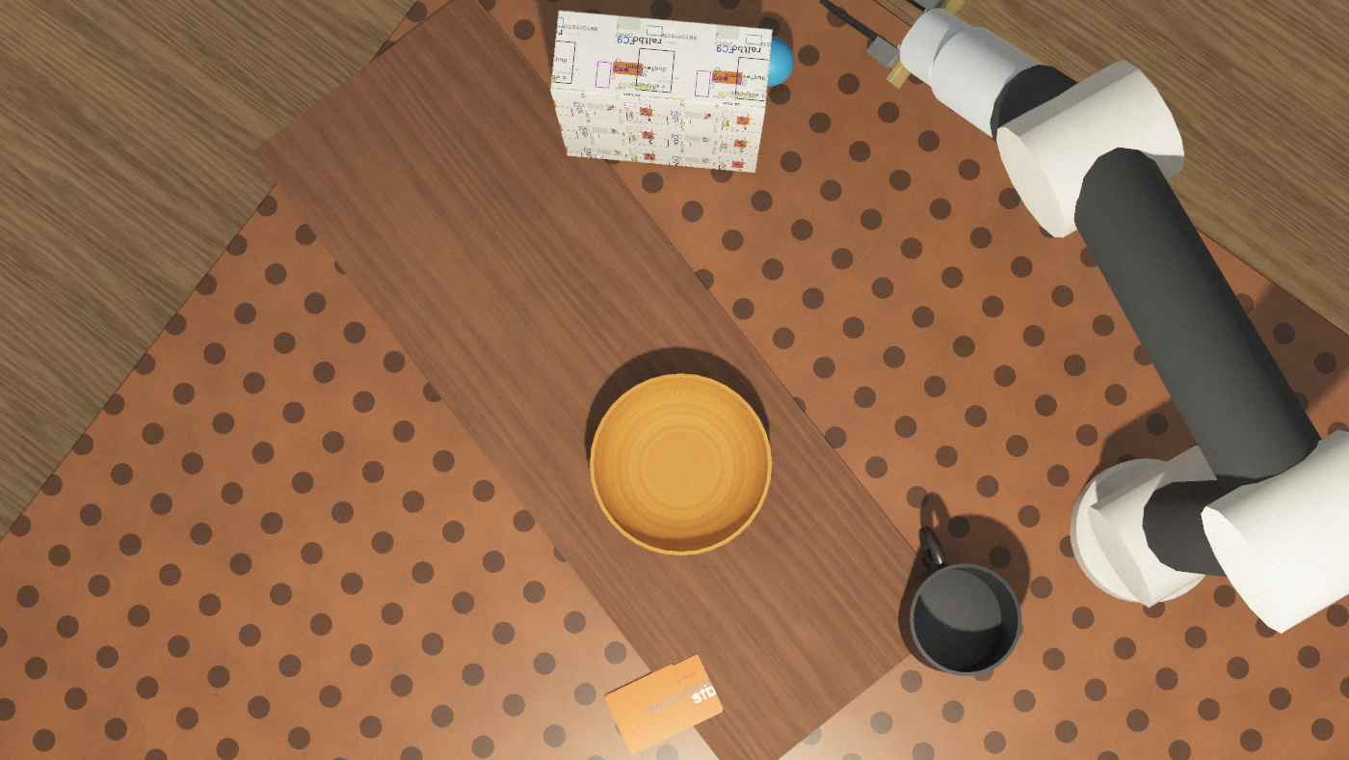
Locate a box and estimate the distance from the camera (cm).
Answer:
(660, 90), 147.8 cm

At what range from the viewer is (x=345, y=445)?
1.669 metres

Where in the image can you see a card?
(664, 703)

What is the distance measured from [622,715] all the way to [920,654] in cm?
25.8

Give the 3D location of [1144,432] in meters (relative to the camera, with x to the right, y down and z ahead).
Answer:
(0.401, 0.045, 1.666)

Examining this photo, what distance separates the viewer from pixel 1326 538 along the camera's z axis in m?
1.188

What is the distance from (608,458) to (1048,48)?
118.3 centimetres

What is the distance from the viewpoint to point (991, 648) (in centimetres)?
163.9

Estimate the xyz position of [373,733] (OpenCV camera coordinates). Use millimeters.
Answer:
(-253, 296, 1640)

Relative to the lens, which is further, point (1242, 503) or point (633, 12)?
point (633, 12)

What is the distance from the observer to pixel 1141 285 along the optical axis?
1311 mm

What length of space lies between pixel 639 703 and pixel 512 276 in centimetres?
37.9

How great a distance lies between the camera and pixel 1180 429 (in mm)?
1666

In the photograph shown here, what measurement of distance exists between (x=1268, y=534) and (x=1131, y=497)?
0.331 metres

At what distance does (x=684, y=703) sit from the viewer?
163.8 centimetres

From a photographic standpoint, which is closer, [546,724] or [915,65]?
[915,65]

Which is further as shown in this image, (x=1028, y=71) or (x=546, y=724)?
(x=546, y=724)

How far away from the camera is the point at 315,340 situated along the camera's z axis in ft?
5.509

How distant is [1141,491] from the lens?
4.995 feet
